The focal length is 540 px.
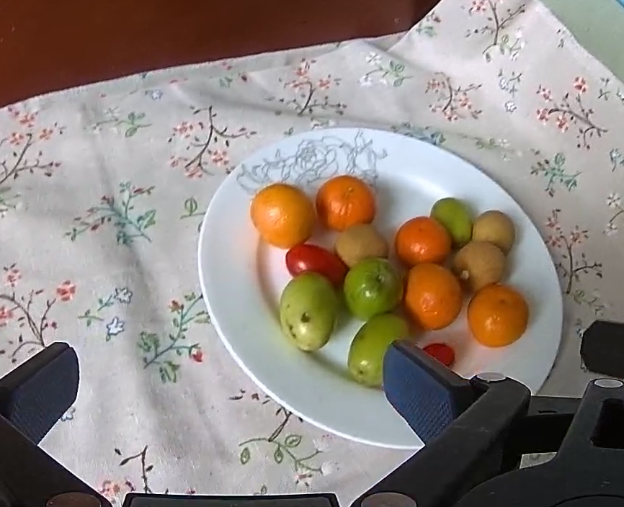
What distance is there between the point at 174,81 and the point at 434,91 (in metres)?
0.198

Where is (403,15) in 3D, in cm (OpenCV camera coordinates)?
(7.9, -19.0, 40.2)

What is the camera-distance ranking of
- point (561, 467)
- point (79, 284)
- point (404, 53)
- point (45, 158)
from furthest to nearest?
point (404, 53)
point (45, 158)
point (79, 284)
point (561, 467)

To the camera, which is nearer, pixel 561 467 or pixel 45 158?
pixel 561 467

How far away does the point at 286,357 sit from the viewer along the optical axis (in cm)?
24.1

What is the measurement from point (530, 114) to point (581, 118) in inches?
1.83

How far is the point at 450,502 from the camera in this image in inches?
2.72

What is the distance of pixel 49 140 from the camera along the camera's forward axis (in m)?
0.301

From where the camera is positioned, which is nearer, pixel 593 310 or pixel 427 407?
pixel 427 407

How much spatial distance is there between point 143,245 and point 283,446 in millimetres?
129

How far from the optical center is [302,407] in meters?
0.224

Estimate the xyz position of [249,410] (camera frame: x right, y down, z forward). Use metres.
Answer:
(-0.027, 0.071, 0.236)

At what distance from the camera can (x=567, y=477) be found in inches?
2.65

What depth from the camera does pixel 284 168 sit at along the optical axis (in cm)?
31.2

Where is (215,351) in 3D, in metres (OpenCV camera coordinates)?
(-0.045, 0.047, 0.250)

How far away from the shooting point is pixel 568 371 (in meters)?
0.270

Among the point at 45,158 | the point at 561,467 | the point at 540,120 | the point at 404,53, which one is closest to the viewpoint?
the point at 561,467

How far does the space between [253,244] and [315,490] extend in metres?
0.128

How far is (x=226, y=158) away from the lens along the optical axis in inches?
12.72

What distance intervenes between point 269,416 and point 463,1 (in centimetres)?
32.1

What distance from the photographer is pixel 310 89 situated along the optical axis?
378 millimetres

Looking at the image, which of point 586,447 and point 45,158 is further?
point 45,158
